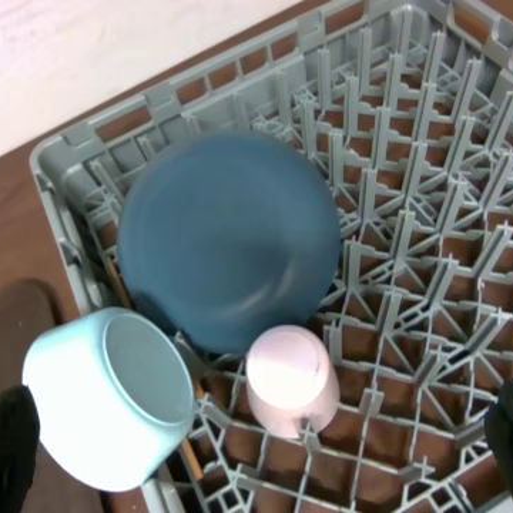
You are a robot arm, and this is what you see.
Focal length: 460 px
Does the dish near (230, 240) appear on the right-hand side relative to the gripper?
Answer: No.
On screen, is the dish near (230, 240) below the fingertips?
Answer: No.
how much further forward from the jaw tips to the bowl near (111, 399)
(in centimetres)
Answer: That'd be 13.0 centimetres.
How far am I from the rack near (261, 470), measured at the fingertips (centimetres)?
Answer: 31.6 centimetres away.
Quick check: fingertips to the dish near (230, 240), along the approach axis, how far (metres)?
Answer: 0.261 metres ahead.
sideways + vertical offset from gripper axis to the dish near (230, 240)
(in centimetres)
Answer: The alignment correction needed for the dish near (230, 240) in the gripper's frame is 2.2 centimetres to the left and 6.8 centimetres down.
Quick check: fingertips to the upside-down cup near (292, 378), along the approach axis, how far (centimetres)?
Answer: Roughly 17.3 centimetres.
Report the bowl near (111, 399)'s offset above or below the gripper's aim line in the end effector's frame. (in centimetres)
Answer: The up/down offset of the bowl near (111, 399) from the tool axis, in the gripper frame, is 11.1 centimetres down.
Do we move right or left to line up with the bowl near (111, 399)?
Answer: Left!
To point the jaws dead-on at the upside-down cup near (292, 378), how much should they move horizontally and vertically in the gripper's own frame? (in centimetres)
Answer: Move the gripper 2.3 centimetres to the right and 13.1 centimetres down.
